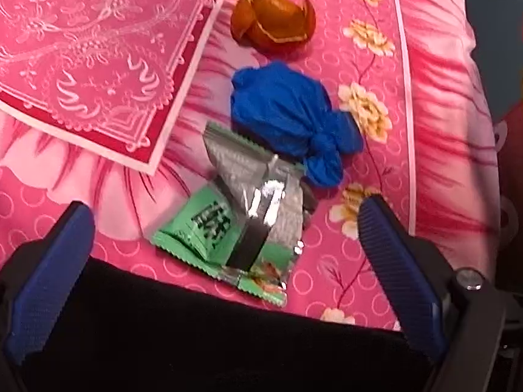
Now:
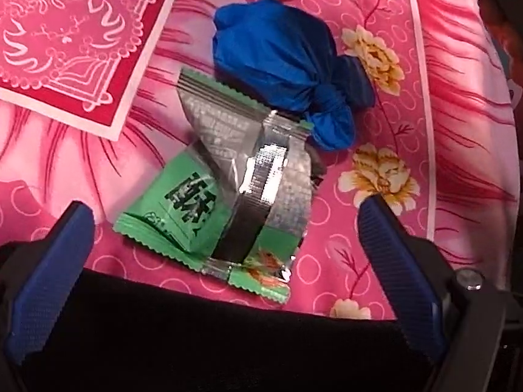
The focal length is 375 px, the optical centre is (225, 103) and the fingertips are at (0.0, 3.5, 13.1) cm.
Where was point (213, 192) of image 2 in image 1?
[228, 216]
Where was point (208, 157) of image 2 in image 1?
[225, 189]
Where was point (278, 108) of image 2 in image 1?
[280, 153]
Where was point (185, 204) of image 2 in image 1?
[206, 225]
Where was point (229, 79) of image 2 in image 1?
[243, 130]
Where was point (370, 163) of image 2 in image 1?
[357, 198]
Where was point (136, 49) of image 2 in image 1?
[168, 102]
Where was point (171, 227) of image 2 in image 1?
[195, 242]
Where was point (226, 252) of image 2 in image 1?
[236, 262]
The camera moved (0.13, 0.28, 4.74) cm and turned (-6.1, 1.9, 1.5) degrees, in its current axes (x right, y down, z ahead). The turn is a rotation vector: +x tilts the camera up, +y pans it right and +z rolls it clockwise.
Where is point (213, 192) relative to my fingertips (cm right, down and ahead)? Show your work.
Match in image 1: (228, 216)
Lens distortion: too large to triangulate
Depth by eye ≈ 14.5 cm
Right of the camera = (x - centre x) · depth / focal length = (213 - 225) · 14.5 / 375 = -0.5 cm
Down from the camera = (y - centre y) · depth / focal length = (192 - 103) · 14.5 / 375 = 3.4 cm
From the fingertips = (right, down, depth) - fingertips = (-0.5, 3.4, 14.5) - (0.0, 3.5, 13.1) = (-0.5, -0.1, 1.4) cm
Between the fingers? maybe
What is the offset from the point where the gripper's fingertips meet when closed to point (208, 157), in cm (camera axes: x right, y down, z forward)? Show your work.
Match in image 1: (225, 189)
Lens distortion: small
Corrected for the turn = (225, 189) rotated by (6.1, -1.9, -1.5) degrees = (214, 148)
Disparity in y = 148 - 157 = -9 px, too small to triangulate
Depth by eye ≈ 15.5 cm
Right of the camera = (x - centre x) · depth / focal length = (208 - 225) · 15.5 / 375 = -0.7 cm
Down from the camera = (y - centre y) · depth / focal length = (157 - 103) · 15.5 / 375 = 2.2 cm
From the fingertips = (right, down, depth) - fingertips = (-0.7, 2.2, 15.5) - (0.0, 3.5, 13.1) = (-0.7, -1.3, 2.4) cm
Between the fingers? no
